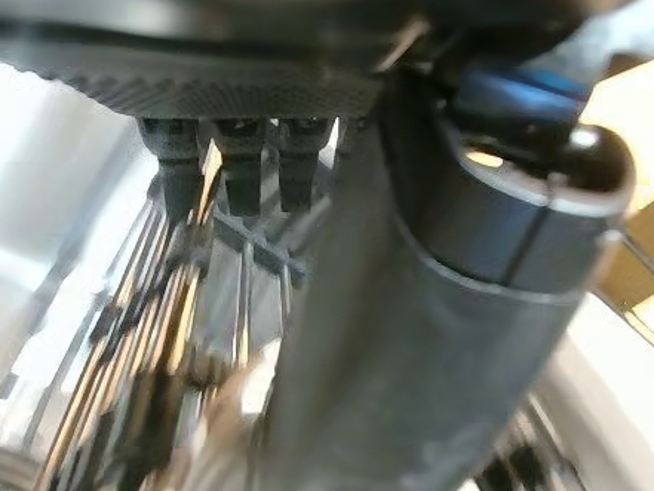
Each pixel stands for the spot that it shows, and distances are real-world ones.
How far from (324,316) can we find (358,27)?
3.8 cm

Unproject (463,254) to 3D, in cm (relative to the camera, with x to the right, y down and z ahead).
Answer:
(1.5, 0.1, 5.2)

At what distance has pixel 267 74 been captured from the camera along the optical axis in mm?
60

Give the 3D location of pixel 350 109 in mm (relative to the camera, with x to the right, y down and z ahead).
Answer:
(4, -23, 76)

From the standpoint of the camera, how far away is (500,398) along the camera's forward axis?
0.063 meters

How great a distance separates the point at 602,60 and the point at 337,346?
0.155 feet

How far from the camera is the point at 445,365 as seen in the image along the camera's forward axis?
0.194ft

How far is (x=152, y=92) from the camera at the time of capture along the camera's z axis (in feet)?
0.222

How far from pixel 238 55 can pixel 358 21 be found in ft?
0.049

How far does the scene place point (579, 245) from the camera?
51mm

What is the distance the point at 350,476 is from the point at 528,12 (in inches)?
2.74

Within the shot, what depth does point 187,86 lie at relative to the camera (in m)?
0.065

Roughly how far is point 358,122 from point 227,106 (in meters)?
0.024

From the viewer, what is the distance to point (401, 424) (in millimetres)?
66

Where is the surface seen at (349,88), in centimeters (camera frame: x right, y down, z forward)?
(0.3, -2.3, 6.7)

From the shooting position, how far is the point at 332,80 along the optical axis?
6.3 cm

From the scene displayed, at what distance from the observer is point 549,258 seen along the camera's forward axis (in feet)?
0.167
